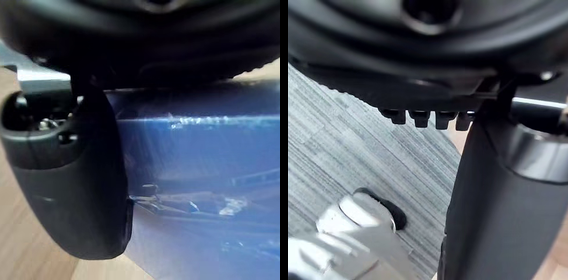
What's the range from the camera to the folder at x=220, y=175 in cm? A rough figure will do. 7
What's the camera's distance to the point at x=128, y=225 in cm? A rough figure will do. 8
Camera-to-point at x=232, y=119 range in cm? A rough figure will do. 6
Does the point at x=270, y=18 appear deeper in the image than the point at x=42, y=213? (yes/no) No.
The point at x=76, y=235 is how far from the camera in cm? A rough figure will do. 7
